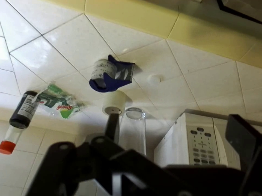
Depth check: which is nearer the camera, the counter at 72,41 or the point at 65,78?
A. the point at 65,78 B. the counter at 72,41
B.

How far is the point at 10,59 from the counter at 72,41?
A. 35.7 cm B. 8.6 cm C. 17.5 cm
C.

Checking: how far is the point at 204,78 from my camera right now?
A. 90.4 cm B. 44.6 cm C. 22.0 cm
B.

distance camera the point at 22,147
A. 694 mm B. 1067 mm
A.

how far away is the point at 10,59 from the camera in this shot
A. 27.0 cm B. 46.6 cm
B.

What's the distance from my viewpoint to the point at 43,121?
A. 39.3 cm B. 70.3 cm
B.

